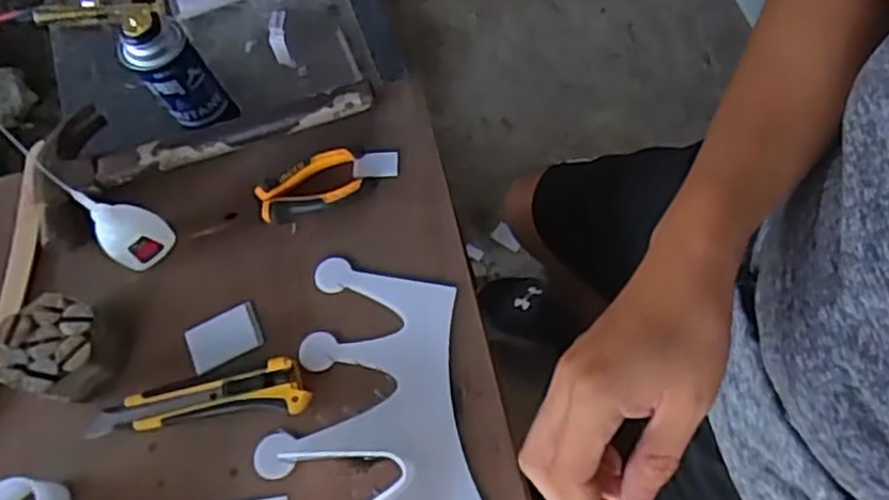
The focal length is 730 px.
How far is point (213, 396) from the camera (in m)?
0.55
